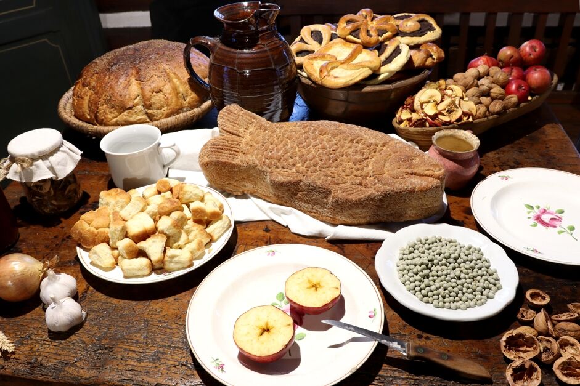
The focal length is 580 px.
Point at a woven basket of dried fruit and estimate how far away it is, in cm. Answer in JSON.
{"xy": [450, 112], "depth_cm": 93.5}
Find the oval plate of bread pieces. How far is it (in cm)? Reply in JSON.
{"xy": [153, 231], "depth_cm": 77.9}
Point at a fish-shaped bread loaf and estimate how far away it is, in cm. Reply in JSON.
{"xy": [323, 169], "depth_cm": 83.2}
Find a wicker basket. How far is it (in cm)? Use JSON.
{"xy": [473, 125], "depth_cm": 95.2}
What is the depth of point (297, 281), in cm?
71.4
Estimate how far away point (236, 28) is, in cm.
93.1
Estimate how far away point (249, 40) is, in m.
0.94
